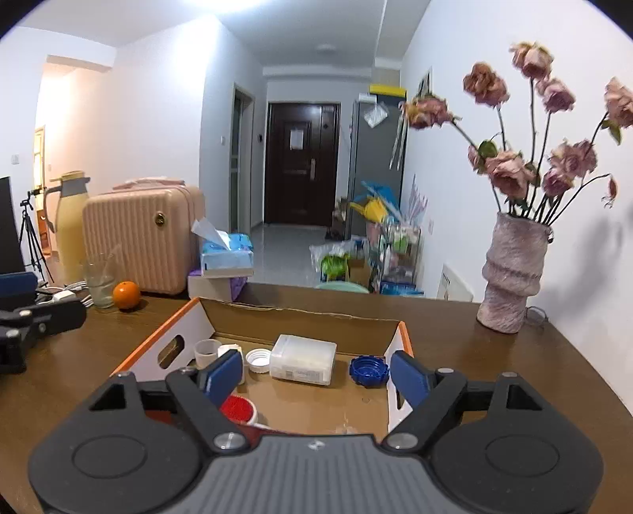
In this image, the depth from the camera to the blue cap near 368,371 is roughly 388 millimetres.
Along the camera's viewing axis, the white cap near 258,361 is 399 millimetres out.
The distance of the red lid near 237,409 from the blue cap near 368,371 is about 184 millimetres.
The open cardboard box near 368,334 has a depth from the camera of 431 millimetres.
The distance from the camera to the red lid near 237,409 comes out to 296 millimetres.
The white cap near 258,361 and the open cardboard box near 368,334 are 165 millimetres apart.
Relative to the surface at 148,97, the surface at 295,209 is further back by 2568 millimetres.
